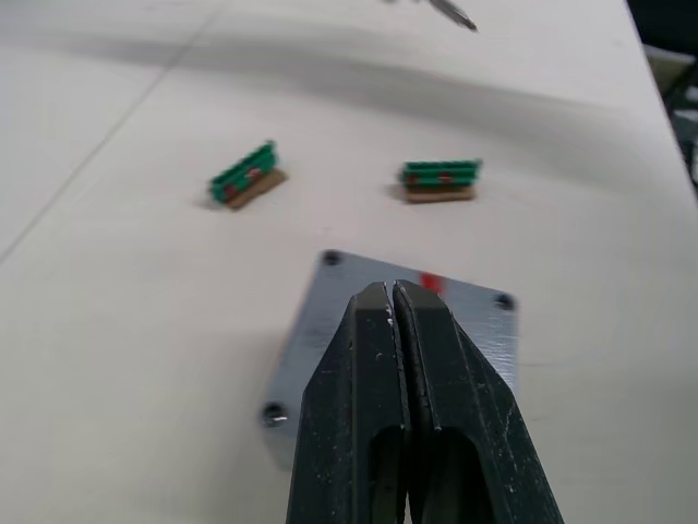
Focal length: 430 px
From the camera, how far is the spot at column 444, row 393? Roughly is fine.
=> 6 cm
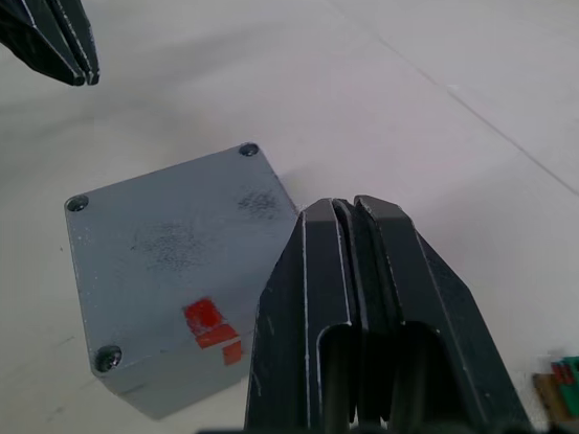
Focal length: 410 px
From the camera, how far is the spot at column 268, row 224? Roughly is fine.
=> 14 cm
